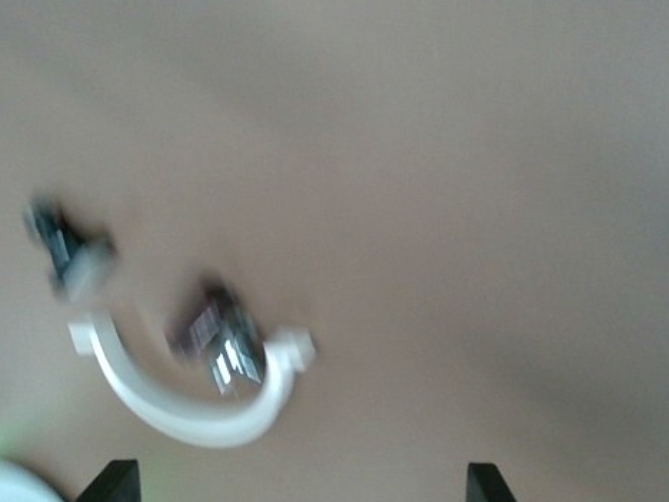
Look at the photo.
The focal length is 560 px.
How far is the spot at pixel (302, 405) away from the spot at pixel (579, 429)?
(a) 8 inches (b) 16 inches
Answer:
a
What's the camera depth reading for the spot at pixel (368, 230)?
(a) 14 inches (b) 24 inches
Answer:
a
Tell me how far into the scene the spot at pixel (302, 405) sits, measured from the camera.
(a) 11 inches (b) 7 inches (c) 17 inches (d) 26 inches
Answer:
c
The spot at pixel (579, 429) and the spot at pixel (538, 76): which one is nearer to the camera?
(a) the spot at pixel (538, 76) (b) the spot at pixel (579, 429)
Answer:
a
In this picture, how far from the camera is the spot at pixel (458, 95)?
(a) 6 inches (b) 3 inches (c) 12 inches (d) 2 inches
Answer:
c
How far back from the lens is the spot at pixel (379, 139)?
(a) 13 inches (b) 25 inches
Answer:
a
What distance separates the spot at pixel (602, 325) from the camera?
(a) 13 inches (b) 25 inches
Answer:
a
